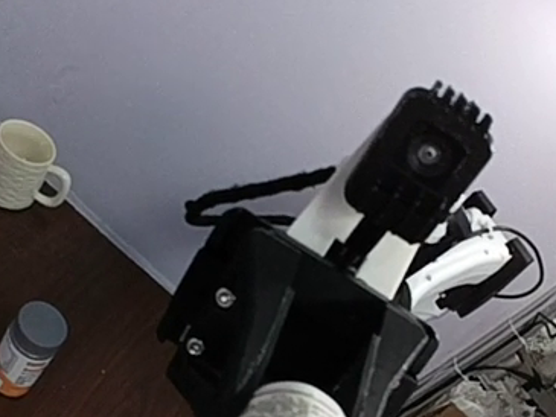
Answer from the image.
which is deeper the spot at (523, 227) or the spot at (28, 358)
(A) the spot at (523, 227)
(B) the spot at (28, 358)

A

